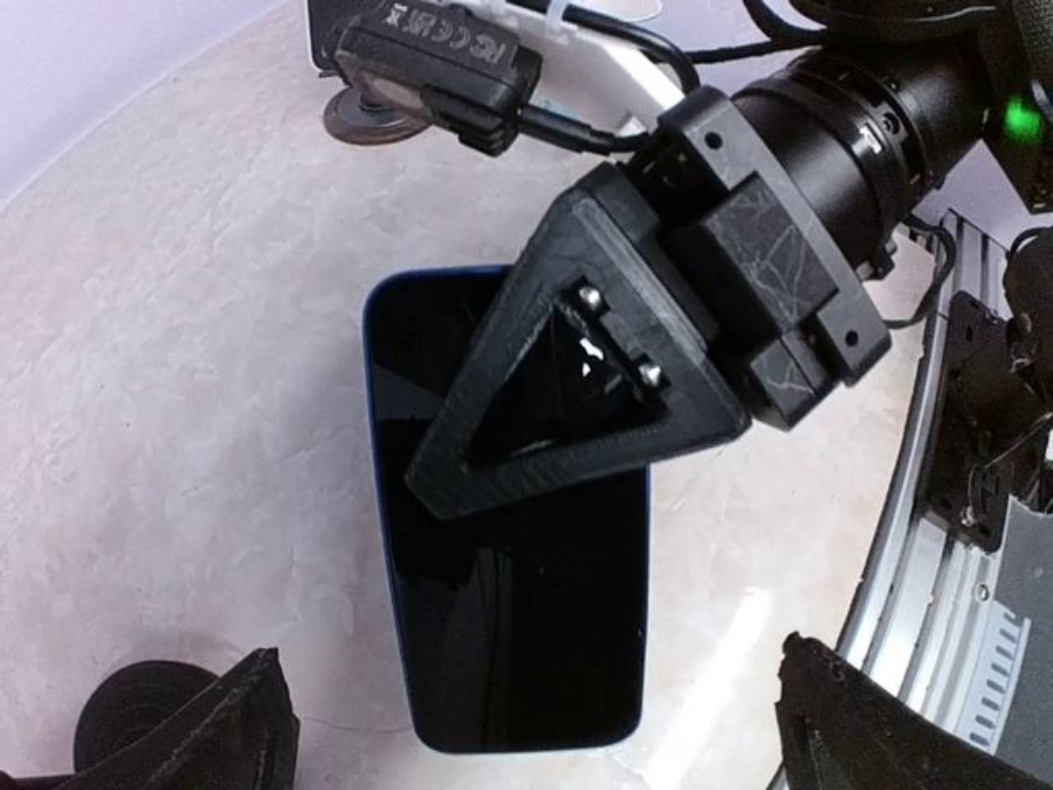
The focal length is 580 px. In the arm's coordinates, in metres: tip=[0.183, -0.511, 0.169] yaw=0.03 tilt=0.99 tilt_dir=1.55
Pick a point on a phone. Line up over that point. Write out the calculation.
Phone: at (520, 599)
Where the gripper would land: (517, 692)
Offset right in the picture: about 0.001 m
Offset up in the picture: about 0.025 m
Picture right, in the arm's axes = (cos(yaw), sin(yaw)) = (cos(0.03), sin(0.03)) = (1.000, 0.030)
Picture up, in the arm's axes = (-sin(yaw), cos(yaw)) = (-0.030, 1.000)
Move = offset right * picture right + offset up * picture up = 0.001 * (1.000, 0.030) + 0.025 * (-0.030, 1.000) = (0.000, 0.025) m
Goal = tip + move = (0.183, -0.511) + (0.000, 0.025) = (0.183, -0.486) m
Distance to move = sqrt(0.000^2 + 0.025^2) = 0.025 m
Lined up to begin with (within 0.02 m)? 0.025 >= 0.02, so no
